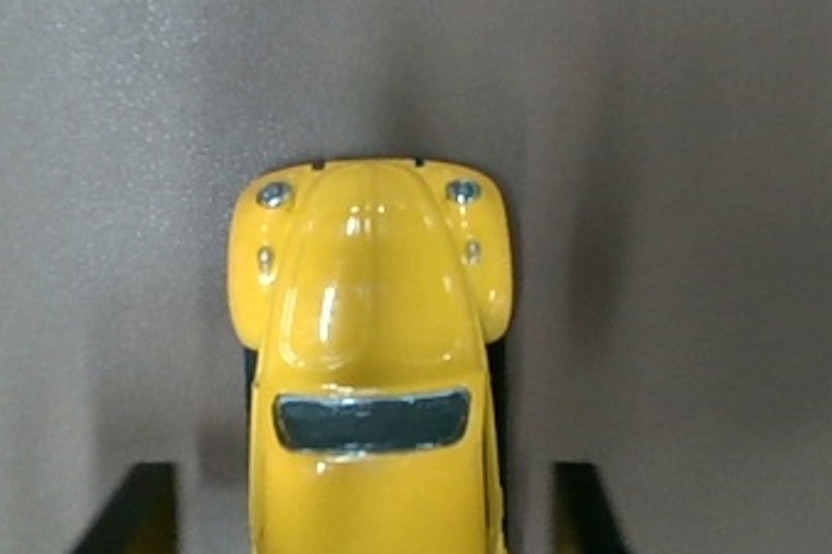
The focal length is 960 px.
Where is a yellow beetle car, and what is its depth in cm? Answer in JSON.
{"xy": [370, 267], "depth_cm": 15.0}
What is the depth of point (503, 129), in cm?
17.4
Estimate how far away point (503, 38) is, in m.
0.173
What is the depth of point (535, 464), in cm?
17.9
